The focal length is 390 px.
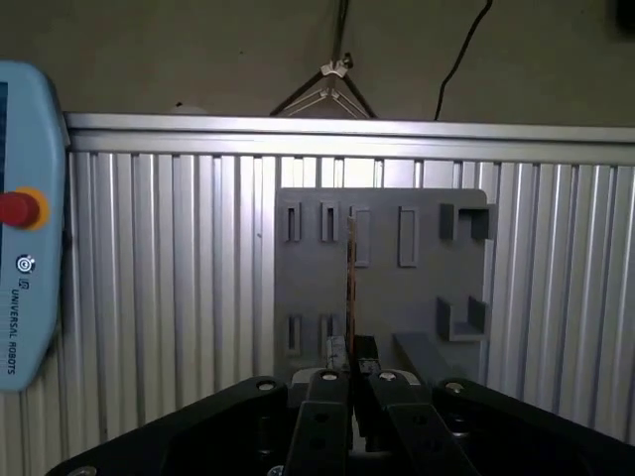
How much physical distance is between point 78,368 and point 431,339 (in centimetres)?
35.9

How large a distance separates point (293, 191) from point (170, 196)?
0.121m

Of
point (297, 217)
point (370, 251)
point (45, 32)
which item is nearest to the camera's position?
point (297, 217)

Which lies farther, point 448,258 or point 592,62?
point 592,62

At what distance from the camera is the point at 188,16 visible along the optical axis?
1080 mm

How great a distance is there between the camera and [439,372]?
0.950 feet

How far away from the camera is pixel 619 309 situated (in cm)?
40.3

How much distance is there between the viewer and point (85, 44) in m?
1.079

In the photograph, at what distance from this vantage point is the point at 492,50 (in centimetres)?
110.6

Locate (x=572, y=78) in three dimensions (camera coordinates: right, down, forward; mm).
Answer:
(737, -472, 1120)

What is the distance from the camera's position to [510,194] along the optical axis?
0.391 m

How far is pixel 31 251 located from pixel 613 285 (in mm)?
562

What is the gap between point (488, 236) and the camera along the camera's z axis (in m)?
0.353

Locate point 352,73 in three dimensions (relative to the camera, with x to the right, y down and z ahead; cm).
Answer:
(9.7, -47.4, 110.0)

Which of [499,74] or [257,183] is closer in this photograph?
[257,183]

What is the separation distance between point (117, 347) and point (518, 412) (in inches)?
15.54

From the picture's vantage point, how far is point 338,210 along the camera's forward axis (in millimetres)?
372

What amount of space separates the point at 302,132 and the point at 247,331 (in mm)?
205

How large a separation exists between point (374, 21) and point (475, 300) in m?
0.987

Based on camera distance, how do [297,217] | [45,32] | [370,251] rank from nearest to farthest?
[297,217], [370,251], [45,32]

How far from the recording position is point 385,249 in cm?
38.4

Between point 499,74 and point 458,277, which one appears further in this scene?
point 499,74

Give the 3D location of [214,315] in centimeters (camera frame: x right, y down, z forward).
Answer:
(-10.4, 7.4, 39.6)
